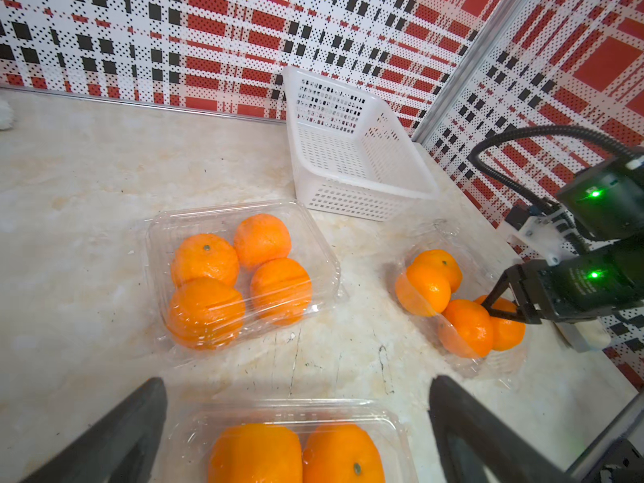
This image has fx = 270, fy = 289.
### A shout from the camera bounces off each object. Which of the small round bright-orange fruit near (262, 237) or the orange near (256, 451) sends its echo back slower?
the small round bright-orange fruit

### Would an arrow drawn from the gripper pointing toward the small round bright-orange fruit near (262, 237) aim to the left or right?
left

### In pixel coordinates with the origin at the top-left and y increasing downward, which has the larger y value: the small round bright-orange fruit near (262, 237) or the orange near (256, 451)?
the orange

